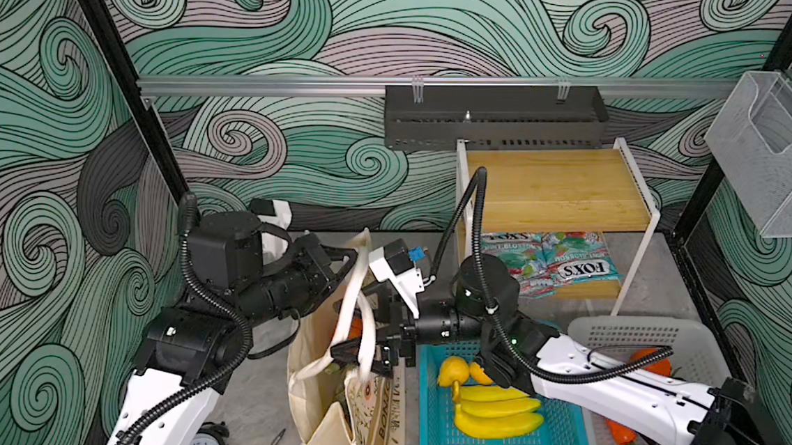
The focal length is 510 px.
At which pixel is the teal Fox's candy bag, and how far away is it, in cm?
(567, 257), 93.2 cm
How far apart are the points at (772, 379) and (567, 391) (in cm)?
66.6
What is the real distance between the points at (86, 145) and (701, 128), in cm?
117.9
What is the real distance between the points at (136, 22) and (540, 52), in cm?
72.6
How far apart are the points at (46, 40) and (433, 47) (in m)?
0.612
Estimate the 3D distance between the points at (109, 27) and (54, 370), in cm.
58.4
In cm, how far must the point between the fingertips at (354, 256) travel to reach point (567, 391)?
31.5
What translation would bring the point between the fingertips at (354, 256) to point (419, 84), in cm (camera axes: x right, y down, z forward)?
8.7, -33.2, 27.2
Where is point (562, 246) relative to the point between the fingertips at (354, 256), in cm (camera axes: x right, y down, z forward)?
35.5, -2.9, 27.2
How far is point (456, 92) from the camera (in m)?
0.960
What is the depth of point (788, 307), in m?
0.934
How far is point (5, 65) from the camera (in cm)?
69.2
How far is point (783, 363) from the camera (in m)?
0.944
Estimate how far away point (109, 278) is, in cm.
92.7
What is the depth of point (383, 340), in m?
0.574
